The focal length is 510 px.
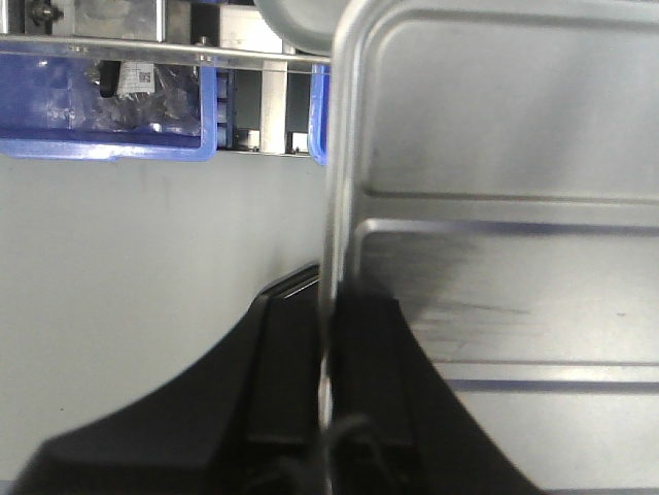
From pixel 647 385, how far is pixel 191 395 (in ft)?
0.430

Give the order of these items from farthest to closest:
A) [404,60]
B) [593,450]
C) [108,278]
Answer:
[108,278]
[593,450]
[404,60]

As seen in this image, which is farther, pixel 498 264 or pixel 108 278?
pixel 108 278

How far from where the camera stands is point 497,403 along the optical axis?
0.141 m

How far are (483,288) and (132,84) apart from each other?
27.18 inches

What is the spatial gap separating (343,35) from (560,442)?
0.126m

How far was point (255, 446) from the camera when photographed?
0.071 metres

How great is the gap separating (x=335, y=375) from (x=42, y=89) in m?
0.783

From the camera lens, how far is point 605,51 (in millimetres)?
116

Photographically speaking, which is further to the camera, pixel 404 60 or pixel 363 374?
pixel 404 60

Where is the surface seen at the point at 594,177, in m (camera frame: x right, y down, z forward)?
(0.067, -0.011, 0.124)

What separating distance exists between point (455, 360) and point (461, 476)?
0.079 m

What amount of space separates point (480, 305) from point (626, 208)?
4.3cm

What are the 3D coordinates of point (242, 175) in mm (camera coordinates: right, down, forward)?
(-147, -95, 995)

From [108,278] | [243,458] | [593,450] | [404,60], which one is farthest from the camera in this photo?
[108,278]

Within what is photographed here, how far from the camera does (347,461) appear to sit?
72mm

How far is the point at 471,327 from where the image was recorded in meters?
0.133

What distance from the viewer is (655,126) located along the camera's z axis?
11.9 centimetres

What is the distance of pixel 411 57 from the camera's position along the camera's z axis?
4.41 inches

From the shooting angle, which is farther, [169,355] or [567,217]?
[169,355]

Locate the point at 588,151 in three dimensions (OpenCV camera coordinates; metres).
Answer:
(0.064, -0.017, 0.122)

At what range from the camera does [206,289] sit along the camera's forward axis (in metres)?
1.014

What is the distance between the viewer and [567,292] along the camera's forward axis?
0.132 meters
